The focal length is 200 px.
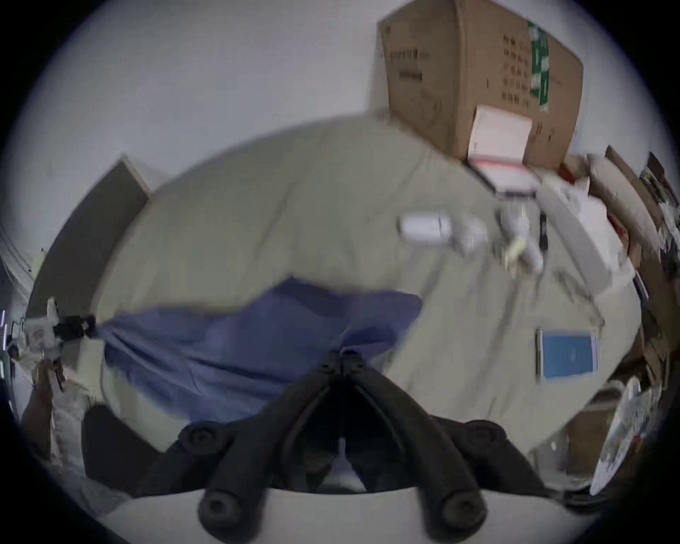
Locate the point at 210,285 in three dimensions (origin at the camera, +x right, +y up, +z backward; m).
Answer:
(-0.222, -0.023, -0.299)

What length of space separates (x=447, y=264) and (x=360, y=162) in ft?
1.071

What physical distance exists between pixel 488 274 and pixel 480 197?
0.626 ft

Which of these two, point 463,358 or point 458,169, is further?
point 458,169

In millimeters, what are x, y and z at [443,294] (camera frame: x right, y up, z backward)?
(133, -28, -236)

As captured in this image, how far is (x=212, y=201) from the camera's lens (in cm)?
46.6

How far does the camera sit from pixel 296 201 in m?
0.382

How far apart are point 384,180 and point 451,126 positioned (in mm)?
279

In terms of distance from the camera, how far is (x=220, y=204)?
442 mm

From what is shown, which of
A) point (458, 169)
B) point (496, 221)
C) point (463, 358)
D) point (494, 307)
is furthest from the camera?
point (458, 169)

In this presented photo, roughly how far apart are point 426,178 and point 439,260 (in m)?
0.216

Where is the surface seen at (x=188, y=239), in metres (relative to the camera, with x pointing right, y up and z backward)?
(-0.361, 0.078, -0.389)

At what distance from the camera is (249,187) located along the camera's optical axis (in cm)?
45.7

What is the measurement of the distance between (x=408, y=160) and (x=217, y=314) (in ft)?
1.674

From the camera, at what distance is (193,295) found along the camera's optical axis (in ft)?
0.964

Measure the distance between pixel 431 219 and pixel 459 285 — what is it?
0.110m

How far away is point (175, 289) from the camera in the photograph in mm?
309

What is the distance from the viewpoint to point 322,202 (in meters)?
0.367

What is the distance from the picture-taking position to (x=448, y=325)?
214 mm

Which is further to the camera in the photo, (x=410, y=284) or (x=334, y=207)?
(x=334, y=207)

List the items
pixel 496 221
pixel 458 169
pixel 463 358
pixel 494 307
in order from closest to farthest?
1. pixel 463 358
2. pixel 494 307
3. pixel 496 221
4. pixel 458 169

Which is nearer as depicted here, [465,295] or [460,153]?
[465,295]

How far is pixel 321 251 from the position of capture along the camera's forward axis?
11.83 inches
